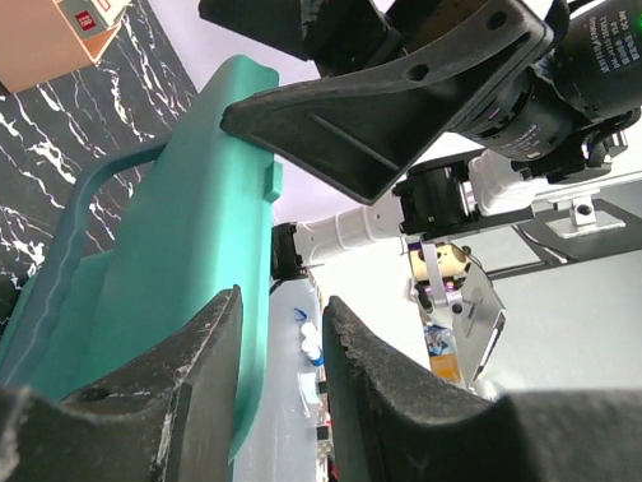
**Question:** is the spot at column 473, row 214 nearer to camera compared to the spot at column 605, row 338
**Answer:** yep

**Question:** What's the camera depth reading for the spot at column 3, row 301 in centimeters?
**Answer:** 36.4 cm

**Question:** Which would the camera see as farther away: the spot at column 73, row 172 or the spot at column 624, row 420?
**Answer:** the spot at column 73, row 172

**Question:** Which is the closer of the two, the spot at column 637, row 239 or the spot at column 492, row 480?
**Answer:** the spot at column 492, row 480

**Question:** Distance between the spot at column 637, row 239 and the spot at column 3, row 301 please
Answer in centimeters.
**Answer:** 111.0 cm

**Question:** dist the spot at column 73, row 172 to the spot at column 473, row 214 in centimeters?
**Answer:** 43.0 cm

